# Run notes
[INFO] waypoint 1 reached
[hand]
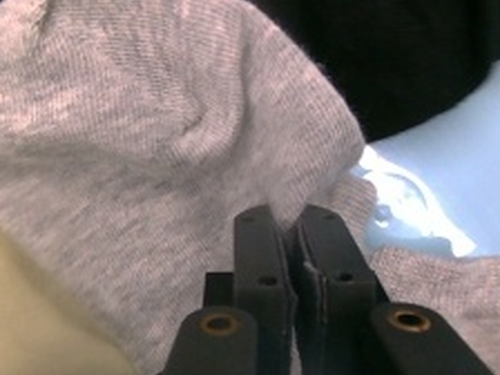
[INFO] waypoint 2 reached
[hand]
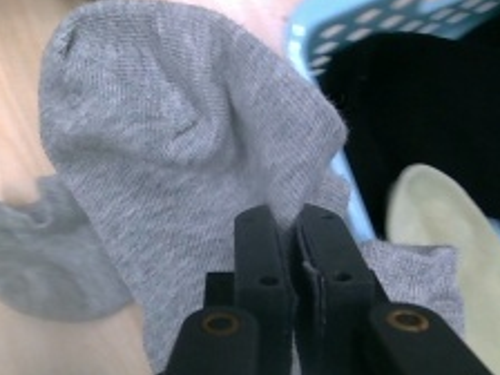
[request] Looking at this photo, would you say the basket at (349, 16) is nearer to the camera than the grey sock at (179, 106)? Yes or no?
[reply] no
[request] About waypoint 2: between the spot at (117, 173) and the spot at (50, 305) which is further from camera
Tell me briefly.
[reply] It's the spot at (50, 305).
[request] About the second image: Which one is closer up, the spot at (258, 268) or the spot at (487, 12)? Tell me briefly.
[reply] The nearer one is the spot at (258, 268).
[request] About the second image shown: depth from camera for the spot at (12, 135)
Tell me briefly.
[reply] It's about 252mm away.
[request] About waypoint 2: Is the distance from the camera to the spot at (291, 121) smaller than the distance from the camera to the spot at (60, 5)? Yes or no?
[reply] yes
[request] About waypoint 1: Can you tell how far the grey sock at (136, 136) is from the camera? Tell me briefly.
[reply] Roughly 84mm.
